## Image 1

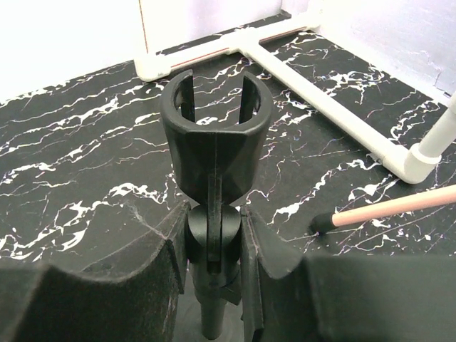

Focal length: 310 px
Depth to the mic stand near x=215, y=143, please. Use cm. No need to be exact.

10 centimetres

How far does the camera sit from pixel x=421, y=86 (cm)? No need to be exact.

53 centimetres

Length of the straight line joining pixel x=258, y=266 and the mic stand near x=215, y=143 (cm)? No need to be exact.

4 centimetres

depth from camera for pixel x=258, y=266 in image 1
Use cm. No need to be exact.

8 centimetres

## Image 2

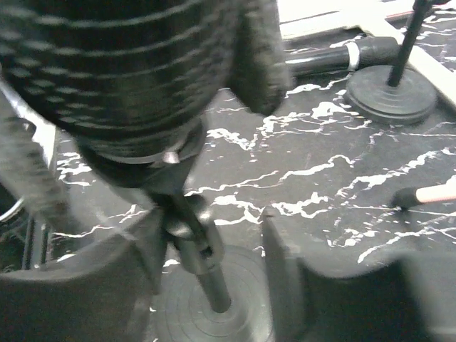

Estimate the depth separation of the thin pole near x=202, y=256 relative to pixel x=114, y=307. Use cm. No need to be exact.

6 centimetres

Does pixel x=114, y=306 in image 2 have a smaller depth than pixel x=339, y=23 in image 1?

yes

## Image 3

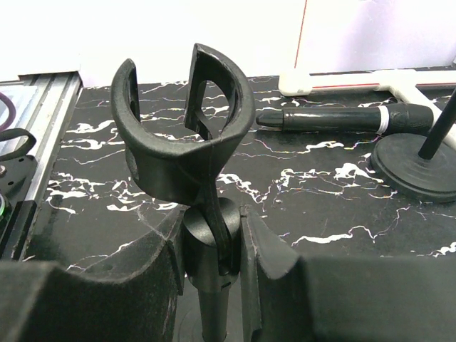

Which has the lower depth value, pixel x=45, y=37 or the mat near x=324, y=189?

the mat near x=324, y=189

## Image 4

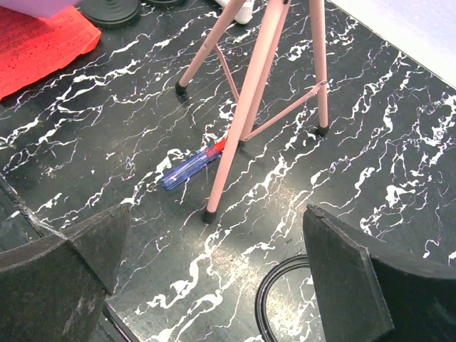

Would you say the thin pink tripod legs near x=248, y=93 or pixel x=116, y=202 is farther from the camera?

pixel x=116, y=202

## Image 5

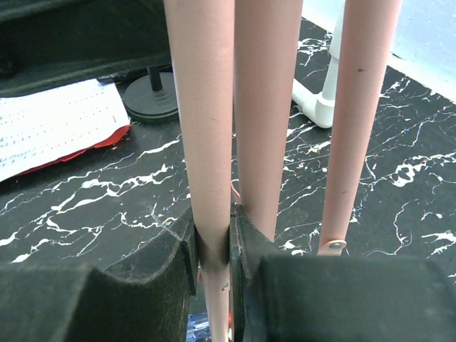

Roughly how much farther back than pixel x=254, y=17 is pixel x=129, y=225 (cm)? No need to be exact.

27 centimetres

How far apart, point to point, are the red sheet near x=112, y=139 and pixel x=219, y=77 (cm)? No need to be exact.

39 centimetres

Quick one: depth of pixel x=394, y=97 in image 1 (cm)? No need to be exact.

51 centimetres

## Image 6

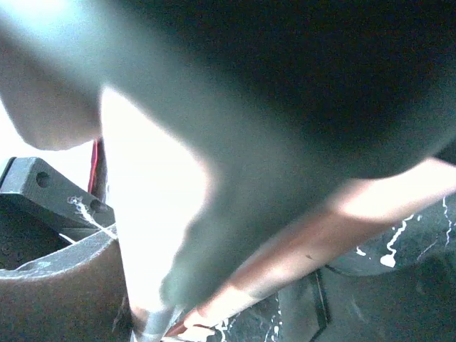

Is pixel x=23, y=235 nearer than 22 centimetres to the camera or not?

yes

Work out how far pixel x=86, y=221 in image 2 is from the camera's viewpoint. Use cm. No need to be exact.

33 centimetres

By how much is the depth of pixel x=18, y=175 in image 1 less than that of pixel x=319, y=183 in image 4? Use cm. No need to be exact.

13 centimetres

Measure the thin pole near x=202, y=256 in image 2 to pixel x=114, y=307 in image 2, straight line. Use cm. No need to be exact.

7 centimetres

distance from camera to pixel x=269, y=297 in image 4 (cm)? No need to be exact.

41 centimetres

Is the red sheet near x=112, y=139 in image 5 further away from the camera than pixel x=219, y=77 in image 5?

yes

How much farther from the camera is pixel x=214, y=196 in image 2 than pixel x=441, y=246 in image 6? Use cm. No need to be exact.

20 centimetres

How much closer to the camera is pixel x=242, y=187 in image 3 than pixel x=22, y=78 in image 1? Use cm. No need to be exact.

11 centimetres

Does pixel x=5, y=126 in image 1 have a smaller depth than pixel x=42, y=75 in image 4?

yes

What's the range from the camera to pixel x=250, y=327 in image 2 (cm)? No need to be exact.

25 centimetres

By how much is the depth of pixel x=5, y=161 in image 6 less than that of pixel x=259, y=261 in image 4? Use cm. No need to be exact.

28 centimetres

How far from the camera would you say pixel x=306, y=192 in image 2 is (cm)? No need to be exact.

33 centimetres

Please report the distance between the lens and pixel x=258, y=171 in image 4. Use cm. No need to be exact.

49 centimetres

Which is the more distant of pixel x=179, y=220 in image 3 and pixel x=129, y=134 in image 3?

pixel x=179, y=220 in image 3

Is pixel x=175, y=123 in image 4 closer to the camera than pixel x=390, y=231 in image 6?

no

